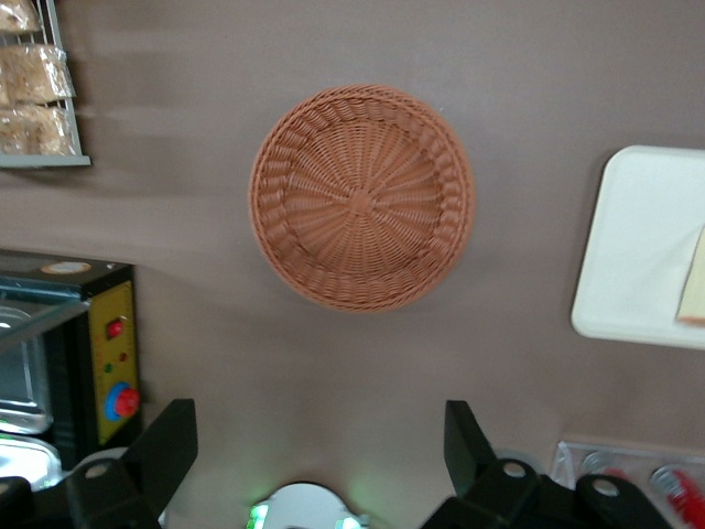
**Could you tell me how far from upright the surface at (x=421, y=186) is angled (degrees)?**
90

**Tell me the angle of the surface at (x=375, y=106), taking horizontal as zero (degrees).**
61

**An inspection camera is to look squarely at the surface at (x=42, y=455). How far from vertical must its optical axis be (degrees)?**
3

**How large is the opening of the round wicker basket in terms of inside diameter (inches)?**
10.8

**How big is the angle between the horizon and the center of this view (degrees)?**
75

